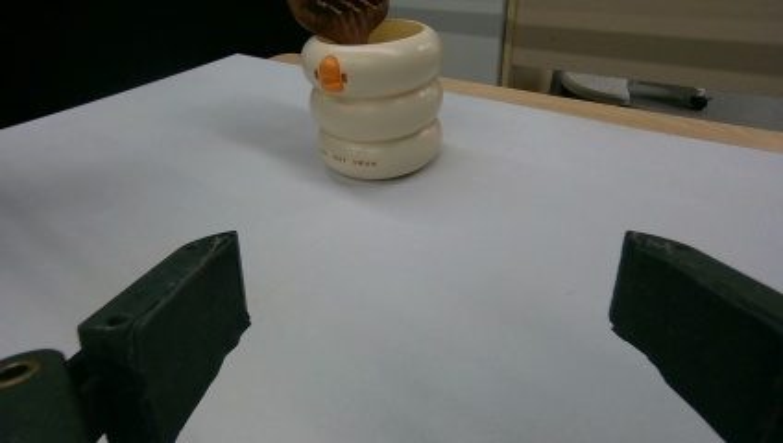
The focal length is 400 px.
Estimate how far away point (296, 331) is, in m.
0.205
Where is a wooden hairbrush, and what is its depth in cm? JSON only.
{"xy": [340, 21], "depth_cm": 27.5}
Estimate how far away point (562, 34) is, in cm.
130.0
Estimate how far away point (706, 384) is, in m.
0.072
